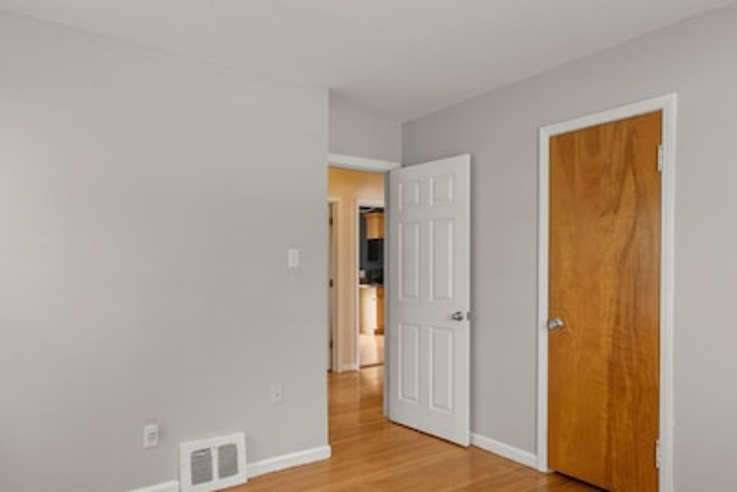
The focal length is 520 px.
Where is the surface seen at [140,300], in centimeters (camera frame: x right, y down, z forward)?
(-123, 29, 269)

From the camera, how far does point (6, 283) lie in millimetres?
2294

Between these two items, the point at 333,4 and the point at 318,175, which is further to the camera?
the point at 318,175

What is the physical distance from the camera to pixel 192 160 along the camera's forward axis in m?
2.91

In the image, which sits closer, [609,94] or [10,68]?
[10,68]

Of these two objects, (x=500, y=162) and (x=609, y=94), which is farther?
(x=500, y=162)

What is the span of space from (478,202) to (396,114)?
102cm

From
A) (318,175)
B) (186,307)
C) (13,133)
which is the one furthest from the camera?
(318,175)

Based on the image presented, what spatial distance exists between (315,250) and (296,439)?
1.23 meters

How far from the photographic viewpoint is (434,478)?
10.1ft

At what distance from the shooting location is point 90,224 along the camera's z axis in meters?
2.55

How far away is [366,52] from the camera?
2949 millimetres

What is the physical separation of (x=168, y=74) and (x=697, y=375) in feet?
10.3

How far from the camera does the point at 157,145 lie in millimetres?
2782

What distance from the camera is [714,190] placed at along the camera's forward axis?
2.59 metres

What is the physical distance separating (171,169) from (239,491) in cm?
186

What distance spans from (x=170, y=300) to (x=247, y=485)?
3.86 ft

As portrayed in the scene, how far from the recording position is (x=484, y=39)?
2.85 metres

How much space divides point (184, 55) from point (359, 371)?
13.9ft

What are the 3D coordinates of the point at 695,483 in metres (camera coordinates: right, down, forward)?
(1.58, 1.17, 2.58)

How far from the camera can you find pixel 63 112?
8.19ft

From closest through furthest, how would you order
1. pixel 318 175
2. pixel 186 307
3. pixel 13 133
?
1. pixel 13 133
2. pixel 186 307
3. pixel 318 175

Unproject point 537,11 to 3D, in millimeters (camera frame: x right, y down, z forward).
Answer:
(784, -1095, 2567)
